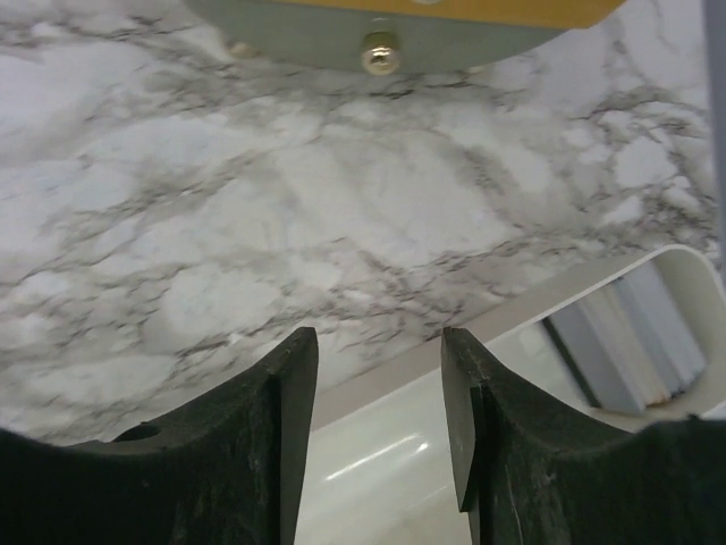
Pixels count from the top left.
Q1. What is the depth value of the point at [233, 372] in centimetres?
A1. ~30.2 centimetres.

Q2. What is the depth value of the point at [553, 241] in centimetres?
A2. ~34.7 centimetres.

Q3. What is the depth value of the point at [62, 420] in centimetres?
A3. ~28.4 centimetres.

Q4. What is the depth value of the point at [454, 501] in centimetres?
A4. ~31.4 centimetres.

